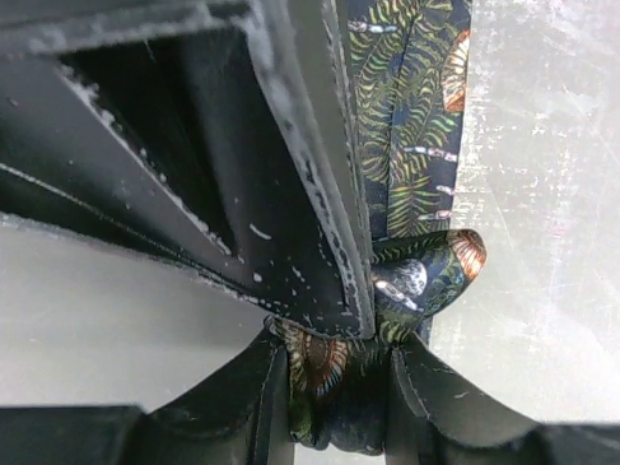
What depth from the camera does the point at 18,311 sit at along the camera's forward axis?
155mm

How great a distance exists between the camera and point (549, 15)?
5.06 inches

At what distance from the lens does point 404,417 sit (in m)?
0.080

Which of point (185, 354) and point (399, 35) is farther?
point (185, 354)

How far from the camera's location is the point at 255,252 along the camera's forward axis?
89mm

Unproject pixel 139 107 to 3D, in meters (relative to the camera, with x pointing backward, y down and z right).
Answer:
(-0.074, -0.018, -0.024)

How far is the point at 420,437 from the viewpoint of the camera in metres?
0.062

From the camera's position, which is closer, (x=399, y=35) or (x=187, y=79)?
(x=187, y=79)

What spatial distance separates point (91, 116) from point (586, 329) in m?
0.150

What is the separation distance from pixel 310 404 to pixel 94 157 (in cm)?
7.5

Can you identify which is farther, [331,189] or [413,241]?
[413,241]

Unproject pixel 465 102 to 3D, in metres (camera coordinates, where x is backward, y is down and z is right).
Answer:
(-0.132, -0.035, 0.041)

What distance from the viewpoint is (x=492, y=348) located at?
15.4cm

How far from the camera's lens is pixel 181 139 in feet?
0.254

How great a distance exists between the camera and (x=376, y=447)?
12.1cm

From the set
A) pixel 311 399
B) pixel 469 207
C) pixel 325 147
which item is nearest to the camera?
pixel 325 147

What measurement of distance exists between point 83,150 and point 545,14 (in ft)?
0.385

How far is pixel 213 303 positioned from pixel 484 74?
0.334ft

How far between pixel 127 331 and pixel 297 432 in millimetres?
68

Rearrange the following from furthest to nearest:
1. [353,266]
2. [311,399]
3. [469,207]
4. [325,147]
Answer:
[469,207], [311,399], [353,266], [325,147]

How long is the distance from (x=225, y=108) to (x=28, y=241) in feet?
0.357

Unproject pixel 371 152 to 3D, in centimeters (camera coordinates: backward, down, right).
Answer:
(-13.2, -2.1, 1.6)

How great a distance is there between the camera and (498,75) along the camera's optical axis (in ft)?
0.436
